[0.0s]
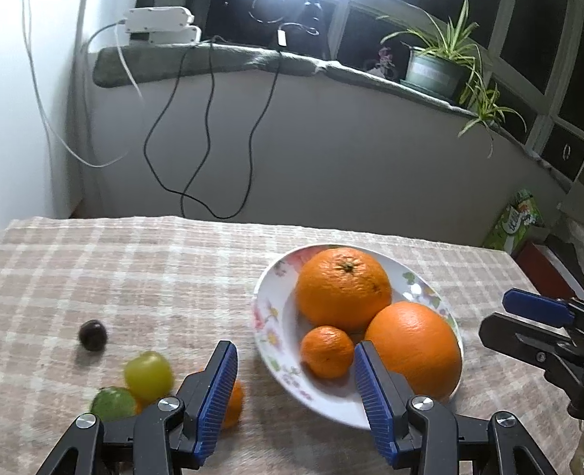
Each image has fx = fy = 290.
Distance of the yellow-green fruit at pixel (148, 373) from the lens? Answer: The camera is 15.1 centimetres from the yellow-green fruit at pixel (148, 373).
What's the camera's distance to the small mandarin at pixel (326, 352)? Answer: The camera is 17.4 centimetres from the small mandarin at pixel (326, 352).
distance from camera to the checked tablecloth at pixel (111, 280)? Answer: It's 22.6 centimetres away.
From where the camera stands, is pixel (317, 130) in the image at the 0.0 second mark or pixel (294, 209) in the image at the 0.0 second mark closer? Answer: Going with pixel (317, 130) in the image at the 0.0 second mark.
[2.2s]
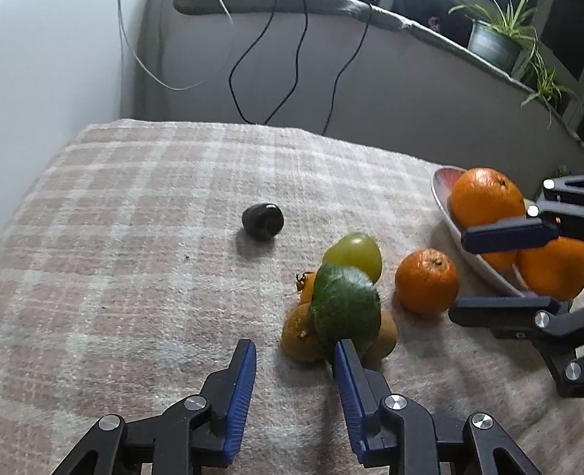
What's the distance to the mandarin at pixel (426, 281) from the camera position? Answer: 14.4 centimetres from the camera.
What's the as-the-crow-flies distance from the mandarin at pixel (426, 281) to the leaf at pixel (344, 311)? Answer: 5.9 centimetres
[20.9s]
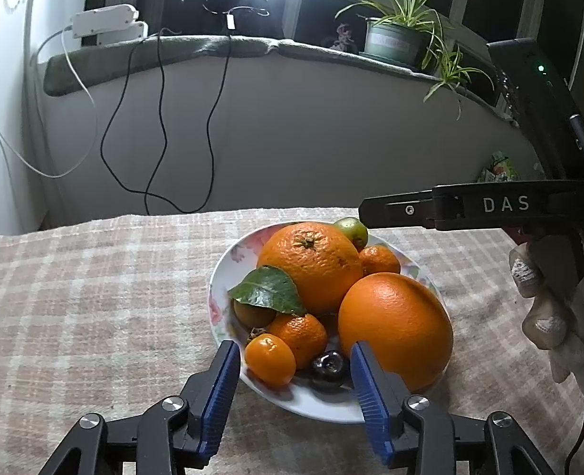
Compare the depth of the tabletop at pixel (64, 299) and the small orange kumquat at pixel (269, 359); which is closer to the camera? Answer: I'd say the small orange kumquat.
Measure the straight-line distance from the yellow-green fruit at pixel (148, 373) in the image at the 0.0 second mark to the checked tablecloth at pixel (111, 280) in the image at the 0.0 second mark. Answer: About 11.5 centimetres apart.
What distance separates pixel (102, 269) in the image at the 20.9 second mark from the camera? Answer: About 22.0 centimetres from the camera.
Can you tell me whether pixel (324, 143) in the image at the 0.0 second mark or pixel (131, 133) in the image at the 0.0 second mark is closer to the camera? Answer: That would be pixel (131, 133) in the image at the 0.0 second mark.
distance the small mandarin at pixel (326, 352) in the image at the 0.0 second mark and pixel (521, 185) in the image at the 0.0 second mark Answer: The distance is about 94.8 centimetres.
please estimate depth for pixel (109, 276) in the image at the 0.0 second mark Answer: Depth: 22.9 centimetres.
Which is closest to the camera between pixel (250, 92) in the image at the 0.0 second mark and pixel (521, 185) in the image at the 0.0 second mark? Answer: It's pixel (250, 92) in the image at the 0.0 second mark.
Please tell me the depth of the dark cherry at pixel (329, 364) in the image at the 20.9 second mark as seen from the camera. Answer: That's 15.1 centimetres.
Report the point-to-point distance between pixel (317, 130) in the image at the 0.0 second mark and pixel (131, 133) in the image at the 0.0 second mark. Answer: Around 36.2 centimetres.
